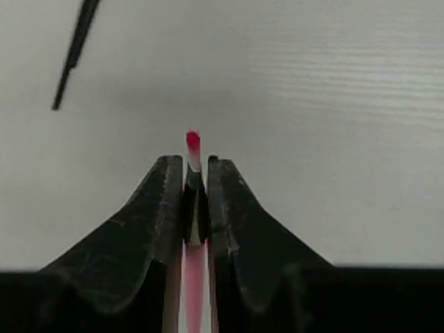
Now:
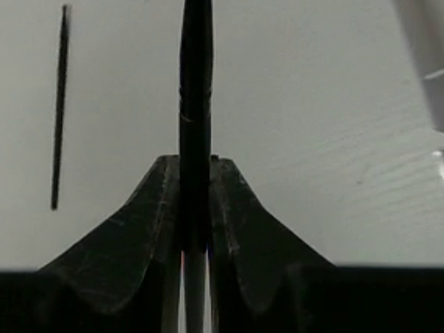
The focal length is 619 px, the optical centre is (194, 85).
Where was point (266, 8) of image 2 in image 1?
out of view
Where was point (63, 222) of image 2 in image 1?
[80, 84]
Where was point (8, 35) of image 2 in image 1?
out of view
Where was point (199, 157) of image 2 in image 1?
moved
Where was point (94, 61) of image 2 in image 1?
out of view
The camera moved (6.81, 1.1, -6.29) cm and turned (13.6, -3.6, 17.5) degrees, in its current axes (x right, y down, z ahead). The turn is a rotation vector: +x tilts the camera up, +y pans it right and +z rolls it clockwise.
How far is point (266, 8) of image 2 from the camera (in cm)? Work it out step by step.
Match in image 1: out of view, so can't triangulate
Depth by eye ≈ 36.9 cm
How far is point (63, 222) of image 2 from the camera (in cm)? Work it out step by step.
Match in image 1: (80, 84)
Lens distortion: small
Without the rotation = (80, 84) rotated by (-13.6, 3.6, -17.5) degrees = (144, 261)
Parallax in x = 144 - 63 = 81 px
Pixels from centre = 144 - 194 = -50 px
Depth = (focal length × move right - pixels from centre × move ahead) / parallax = (619 × 6.81 - (-50) × (-6.29)) / 81 = (4215.39 - 314.5) / 81 = 3900.89 / 81 = 48.2 cm
